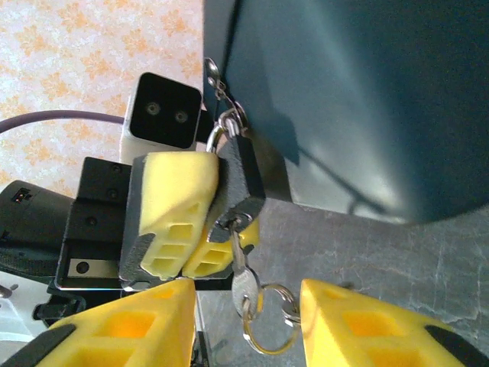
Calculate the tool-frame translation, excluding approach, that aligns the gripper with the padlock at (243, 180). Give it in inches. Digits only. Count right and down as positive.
[-0.1, -1.2]

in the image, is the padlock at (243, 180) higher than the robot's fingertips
yes

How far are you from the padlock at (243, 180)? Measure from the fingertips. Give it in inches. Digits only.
1.4

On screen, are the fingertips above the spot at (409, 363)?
yes

